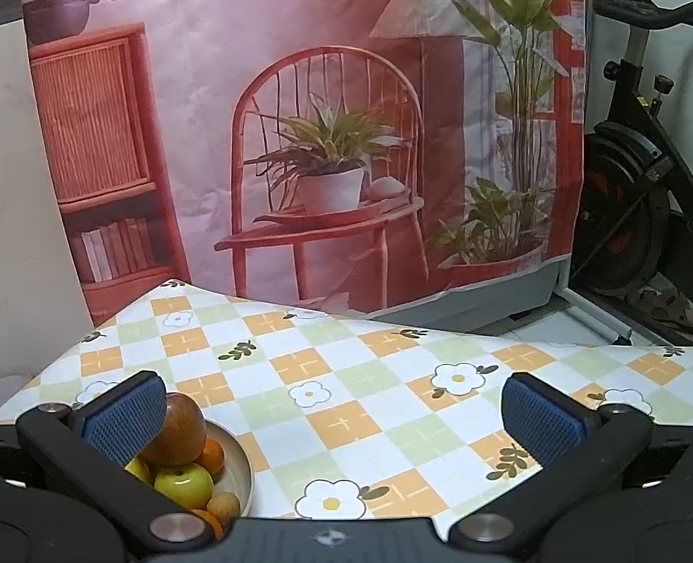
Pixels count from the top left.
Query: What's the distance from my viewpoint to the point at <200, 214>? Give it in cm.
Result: about 94.5 centimetres
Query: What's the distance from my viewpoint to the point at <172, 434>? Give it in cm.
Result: about 36.8 centimetres
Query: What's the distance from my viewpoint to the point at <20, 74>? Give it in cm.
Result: about 93.7 centimetres
